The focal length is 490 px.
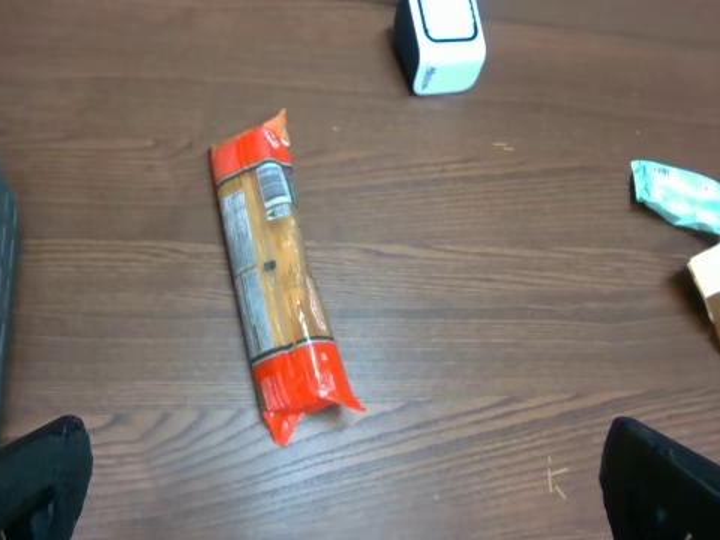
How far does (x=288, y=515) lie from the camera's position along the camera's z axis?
0.392 metres

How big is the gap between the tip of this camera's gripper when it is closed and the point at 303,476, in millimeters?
344

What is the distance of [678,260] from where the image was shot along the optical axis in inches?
23.50

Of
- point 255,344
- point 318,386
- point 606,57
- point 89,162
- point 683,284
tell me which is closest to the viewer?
point 318,386

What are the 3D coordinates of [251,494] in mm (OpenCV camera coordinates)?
(-89, 183, 392)

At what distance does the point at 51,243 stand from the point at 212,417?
22.1 cm

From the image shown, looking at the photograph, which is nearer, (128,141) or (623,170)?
(128,141)

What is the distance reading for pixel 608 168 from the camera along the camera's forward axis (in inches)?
25.04

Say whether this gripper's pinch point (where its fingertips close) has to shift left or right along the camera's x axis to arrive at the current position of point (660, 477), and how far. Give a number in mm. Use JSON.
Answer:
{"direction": "right", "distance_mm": 52}

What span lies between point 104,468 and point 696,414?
56.9cm

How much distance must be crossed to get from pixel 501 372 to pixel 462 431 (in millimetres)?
73

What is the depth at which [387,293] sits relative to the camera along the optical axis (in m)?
0.493

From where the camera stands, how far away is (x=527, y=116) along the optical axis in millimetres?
643

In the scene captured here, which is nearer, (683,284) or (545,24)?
(683,284)

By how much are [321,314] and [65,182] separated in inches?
11.32

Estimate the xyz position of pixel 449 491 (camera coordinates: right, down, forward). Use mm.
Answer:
(78, 194, 428)

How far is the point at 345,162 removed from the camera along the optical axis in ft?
1.798

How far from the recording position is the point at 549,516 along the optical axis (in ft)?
1.440

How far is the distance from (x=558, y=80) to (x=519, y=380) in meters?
0.438

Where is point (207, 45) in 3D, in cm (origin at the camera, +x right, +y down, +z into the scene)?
(-18.3, -26.9, 57.4)

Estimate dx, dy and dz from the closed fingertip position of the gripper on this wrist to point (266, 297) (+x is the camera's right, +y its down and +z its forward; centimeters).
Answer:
(-7.7, -1.0, 32.6)

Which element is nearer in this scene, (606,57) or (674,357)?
(674,357)

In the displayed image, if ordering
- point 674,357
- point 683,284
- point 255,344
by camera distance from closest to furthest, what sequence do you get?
point 255,344
point 674,357
point 683,284

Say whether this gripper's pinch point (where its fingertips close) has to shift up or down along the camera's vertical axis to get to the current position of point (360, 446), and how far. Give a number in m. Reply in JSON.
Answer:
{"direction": "down", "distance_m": 0.121}

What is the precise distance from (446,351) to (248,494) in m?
0.222

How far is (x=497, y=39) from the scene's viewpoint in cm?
69.2

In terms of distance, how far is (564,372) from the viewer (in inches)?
19.73
